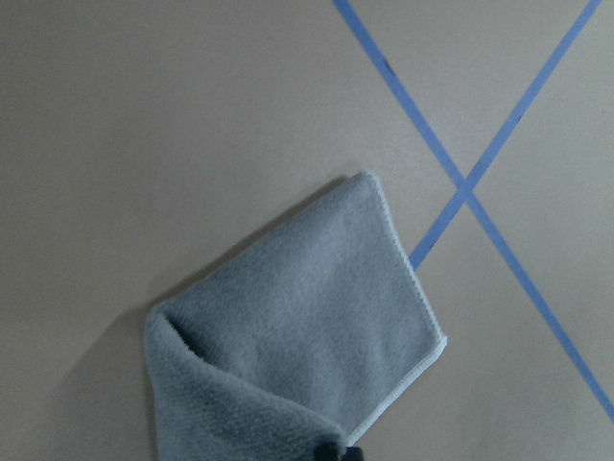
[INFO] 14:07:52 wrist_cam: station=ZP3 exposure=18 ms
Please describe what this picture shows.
The picture shows a partly folded grey-blue cloth lying on a plain surface marked with crossing blue lines.
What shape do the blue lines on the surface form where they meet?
The blue lines form a cross shape resembling the letter X.
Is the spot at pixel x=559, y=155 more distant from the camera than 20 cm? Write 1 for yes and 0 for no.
1
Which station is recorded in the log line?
Station ZP3
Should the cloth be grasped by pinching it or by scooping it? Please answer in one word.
Pinching
